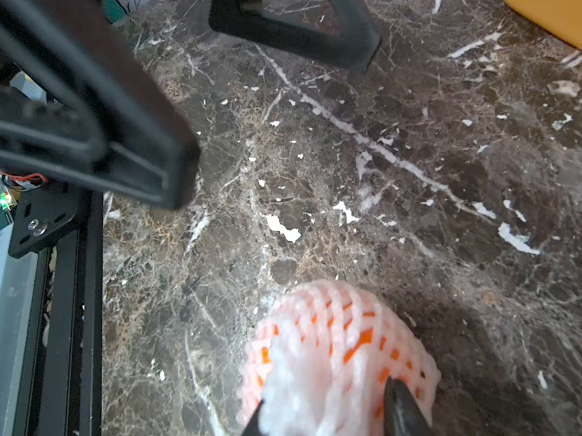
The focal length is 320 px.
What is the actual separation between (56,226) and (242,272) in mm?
188

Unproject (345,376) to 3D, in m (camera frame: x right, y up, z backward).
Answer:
(0.015, -0.039, -0.084)

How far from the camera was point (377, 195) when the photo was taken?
7.66 inches

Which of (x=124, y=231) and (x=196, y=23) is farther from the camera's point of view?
(x=196, y=23)

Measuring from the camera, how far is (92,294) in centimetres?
25.7

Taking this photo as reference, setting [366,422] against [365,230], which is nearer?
[366,422]

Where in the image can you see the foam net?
[314,364]

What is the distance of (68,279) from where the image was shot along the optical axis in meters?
0.275

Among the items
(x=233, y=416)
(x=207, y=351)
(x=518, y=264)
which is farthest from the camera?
(x=207, y=351)

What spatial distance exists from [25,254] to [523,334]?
0.371 meters

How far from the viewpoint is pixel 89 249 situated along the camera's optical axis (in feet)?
0.932

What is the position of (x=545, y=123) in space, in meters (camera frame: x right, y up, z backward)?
(0.150, 0.052, -0.169)

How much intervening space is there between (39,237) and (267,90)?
0.734 ft

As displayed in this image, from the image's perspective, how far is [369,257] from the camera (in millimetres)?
179

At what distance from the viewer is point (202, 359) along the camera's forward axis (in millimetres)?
194

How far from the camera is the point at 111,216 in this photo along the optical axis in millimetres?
292

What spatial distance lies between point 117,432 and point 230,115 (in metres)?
0.225

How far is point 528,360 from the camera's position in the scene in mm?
127
